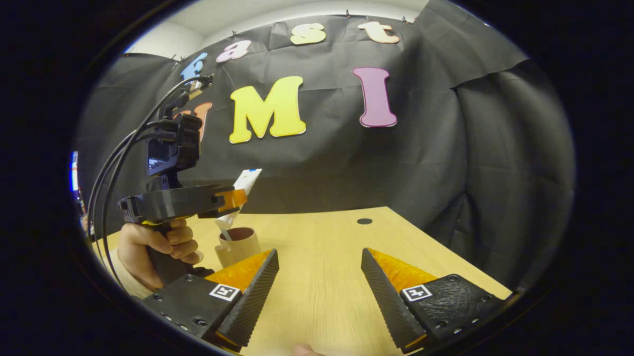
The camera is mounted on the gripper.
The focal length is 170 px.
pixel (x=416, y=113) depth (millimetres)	573
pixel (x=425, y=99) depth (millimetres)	549
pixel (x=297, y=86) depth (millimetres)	625
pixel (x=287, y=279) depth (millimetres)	267
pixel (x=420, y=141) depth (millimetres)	590
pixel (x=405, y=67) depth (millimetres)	534
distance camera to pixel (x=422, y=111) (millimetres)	564
